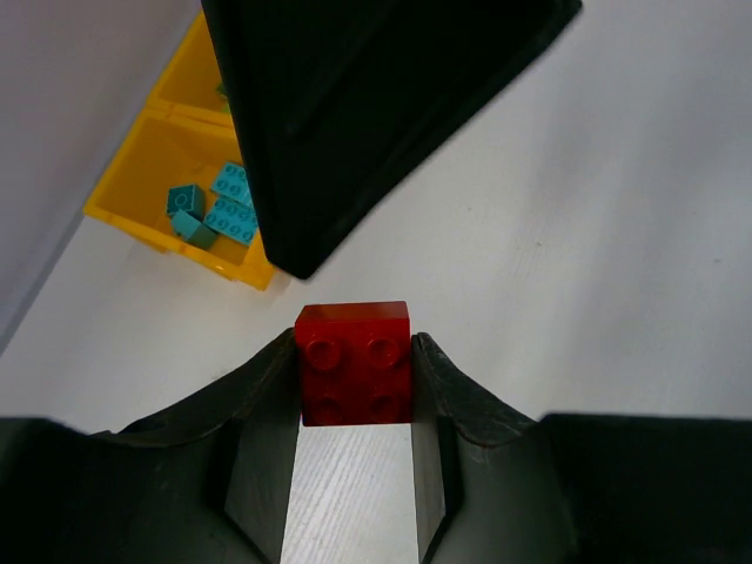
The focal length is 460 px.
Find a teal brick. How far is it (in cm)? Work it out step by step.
Location: (228, 217)
Edges: (226, 234), (240, 204)
Span in pixels = sqrt((240 - 226)^2 + (234 - 204)^2) = 33 px
Actual span ≈ 3.2 cm
Distance = focal length * actual span / span in pixels = 460 * 3.2 / 33 = 44.6 cm
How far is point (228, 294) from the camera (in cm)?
44.4
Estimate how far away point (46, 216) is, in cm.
52.0
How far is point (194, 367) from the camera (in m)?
0.430
